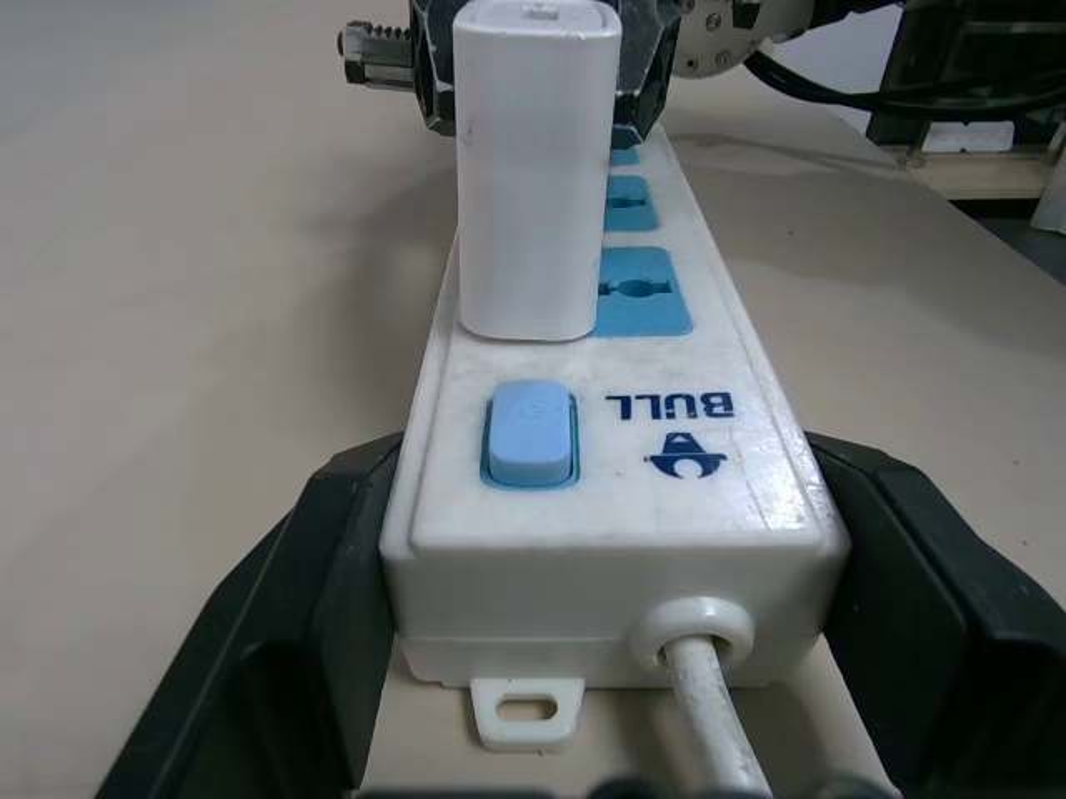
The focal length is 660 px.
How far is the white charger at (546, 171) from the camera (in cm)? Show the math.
Actual size ≈ 2.2 cm
Edges: (457, 171), (608, 171)
Apparent size = 608 - 457 = 151 px
Depth = focal length · actual size / apparent size = 660 · 2.2 / 151 = 9.6 cm
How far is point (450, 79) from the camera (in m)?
0.110
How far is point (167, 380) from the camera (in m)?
0.161
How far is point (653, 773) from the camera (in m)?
0.091
